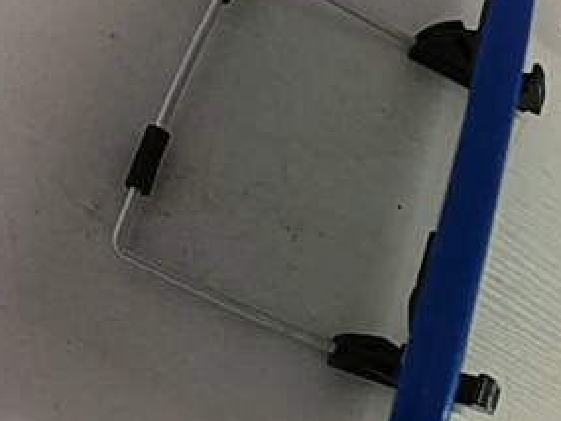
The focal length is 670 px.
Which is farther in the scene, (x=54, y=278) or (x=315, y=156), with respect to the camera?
(x=315, y=156)

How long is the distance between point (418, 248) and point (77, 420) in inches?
6.40

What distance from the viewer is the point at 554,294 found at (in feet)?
1.014

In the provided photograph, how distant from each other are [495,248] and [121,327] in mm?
174

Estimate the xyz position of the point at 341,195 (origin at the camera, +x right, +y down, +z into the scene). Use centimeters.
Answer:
(2.7, -0.6, 29.1)

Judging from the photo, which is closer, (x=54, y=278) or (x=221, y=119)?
(x=54, y=278)

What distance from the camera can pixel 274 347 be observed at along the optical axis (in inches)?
10.42

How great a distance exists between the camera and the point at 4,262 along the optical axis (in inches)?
9.59

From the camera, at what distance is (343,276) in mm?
281

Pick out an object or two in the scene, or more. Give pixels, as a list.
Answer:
- wire stand (207, 146)

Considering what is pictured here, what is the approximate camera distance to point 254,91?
29.3 cm

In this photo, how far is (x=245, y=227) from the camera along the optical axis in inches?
10.82

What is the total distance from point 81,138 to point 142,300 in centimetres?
6.9

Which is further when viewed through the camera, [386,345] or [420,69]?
[420,69]

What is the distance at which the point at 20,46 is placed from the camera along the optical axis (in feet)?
0.876

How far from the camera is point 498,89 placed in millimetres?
70

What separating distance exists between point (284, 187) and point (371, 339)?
0.073 m

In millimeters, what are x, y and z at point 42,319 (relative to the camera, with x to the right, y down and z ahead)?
(-91, 41, 242)
